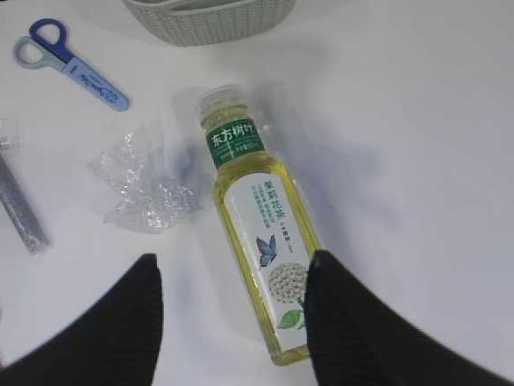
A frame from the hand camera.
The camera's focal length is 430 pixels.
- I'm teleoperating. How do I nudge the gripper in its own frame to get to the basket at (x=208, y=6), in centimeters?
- 1.2 centimetres left, then 5.5 centimetres up, then 23.2 centimetres forward.
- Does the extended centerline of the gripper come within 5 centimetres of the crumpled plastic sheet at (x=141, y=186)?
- No.
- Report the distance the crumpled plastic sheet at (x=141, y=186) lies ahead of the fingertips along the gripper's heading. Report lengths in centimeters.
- 23.6 centimetres.
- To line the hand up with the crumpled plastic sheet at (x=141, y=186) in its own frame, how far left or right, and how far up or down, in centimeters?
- 7.3 centimetres left, then 9.0 centimetres down.
